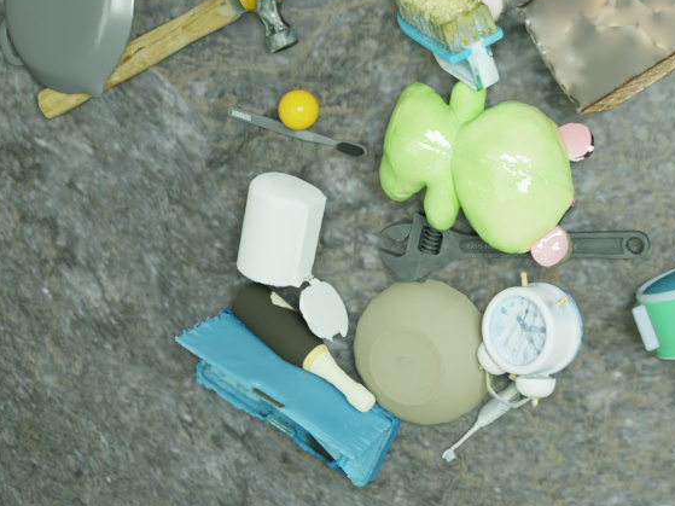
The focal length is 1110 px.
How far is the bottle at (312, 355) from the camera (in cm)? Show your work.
Opposite edges: (240, 291), (371, 409)
Real span ≈ 18.2 cm
Span in the image = sqrt((371 - 240)^2 + (409 - 291)^2) = 176 px
Distance = focal length * real span / span in the image = 1110 * 18.2 / 176 = 114.8 cm
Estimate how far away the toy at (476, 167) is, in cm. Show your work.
Opposite edges: (384, 135), (573, 198)
Real span ≈ 18.2 cm
Span in the image = sqrt((573 - 384)^2 + (198 - 135)^2) = 199 px
Distance = focal length * real span / span in the image = 1110 * 18.2 / 199 = 101.5 cm
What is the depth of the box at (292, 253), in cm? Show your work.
Opposite edges: (287, 174), (319, 338)
Real span ≈ 16.9 cm
Span in the image = sqrt((319 - 287)^2 + (338 - 174)^2) = 167 px
Distance = focal length * real span / span in the image = 1110 * 16.9 / 167 = 112.3 cm
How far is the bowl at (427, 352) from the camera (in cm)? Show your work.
Opposite edges: (426, 280), (426, 425)
Real span ≈ 14.5 cm
Span in the image = 425 - 280 = 145 px
Distance = focal length * real span / span in the image = 1110 * 14.5 / 145 = 111.0 cm
